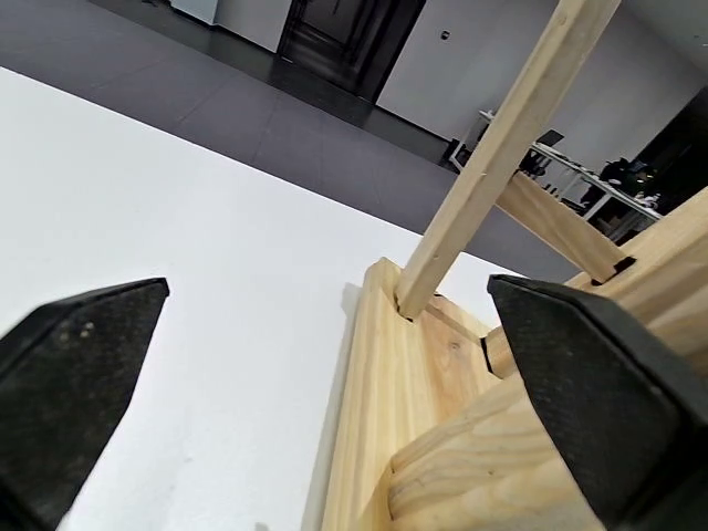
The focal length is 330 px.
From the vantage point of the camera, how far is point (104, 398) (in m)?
0.072

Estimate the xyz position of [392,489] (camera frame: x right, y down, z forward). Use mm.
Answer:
(21, 104, 164)

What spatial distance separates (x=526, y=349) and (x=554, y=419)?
0.054 ft

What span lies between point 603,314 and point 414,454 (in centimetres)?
13.0

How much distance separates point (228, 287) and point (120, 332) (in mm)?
185

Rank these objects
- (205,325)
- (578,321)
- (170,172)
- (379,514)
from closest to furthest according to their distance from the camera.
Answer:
1. (578,321)
2. (379,514)
3. (205,325)
4. (170,172)

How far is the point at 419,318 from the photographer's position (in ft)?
0.920

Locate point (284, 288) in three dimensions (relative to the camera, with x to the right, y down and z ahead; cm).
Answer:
(-5.5, 1.0, 28.5)

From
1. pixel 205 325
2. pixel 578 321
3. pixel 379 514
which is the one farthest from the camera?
pixel 205 325

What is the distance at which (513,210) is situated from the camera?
8.86 inches

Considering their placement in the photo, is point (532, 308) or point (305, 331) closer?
point (532, 308)

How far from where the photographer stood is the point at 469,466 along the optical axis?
13.2 cm

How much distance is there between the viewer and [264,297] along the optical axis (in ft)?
0.875

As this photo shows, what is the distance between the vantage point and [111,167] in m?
0.301

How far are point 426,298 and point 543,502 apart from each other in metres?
0.168

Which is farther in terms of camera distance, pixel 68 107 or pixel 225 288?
pixel 68 107

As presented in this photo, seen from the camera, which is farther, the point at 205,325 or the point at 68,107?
the point at 68,107

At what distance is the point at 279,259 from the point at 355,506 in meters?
0.210

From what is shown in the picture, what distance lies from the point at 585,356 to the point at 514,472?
0.078m

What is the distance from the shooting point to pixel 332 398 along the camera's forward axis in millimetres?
223

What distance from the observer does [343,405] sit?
213 mm

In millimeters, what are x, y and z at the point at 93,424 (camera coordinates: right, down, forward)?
(-53, 31, 69)

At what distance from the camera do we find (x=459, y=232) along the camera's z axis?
0.781 ft
